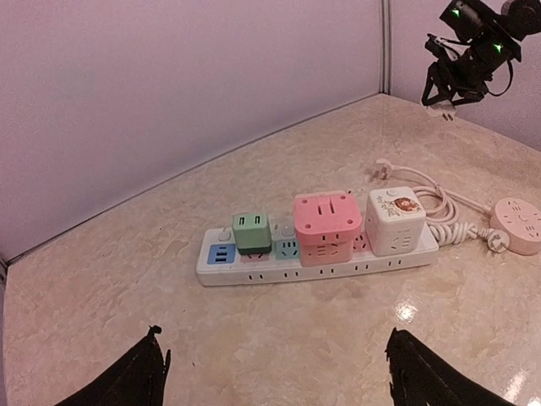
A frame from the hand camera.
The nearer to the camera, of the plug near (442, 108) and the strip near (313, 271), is the strip.
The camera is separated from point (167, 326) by 31.7 cm.
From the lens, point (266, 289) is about 34.9 cm away.
